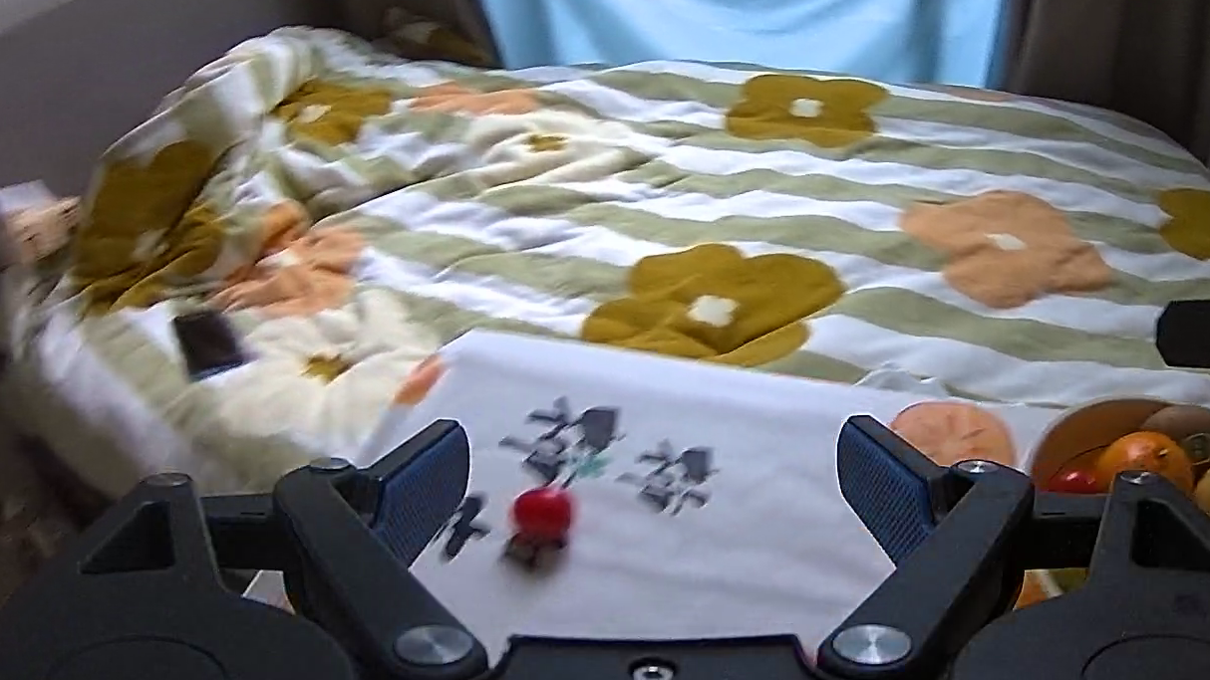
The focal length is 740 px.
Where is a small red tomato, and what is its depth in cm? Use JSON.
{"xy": [541, 514], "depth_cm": 37.3}
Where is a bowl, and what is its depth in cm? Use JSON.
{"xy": [1089, 428], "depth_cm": 38.4}
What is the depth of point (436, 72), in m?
1.430
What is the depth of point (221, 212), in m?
0.931
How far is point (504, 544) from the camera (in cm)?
37.9
